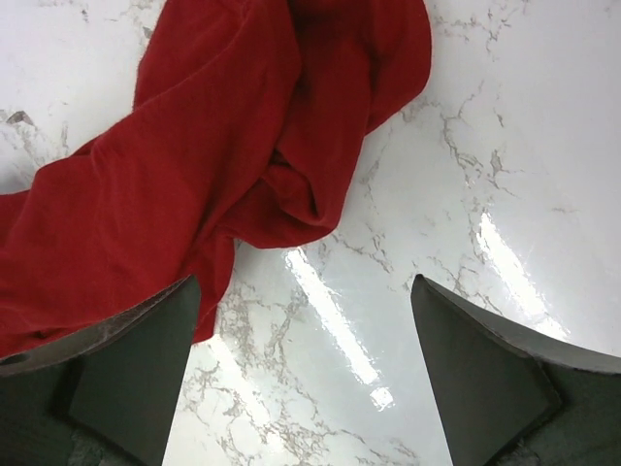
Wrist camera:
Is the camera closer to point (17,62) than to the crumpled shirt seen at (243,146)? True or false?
false
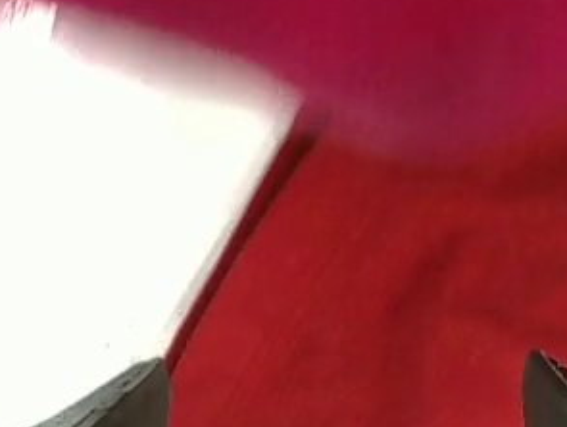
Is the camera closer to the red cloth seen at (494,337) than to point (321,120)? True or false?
false
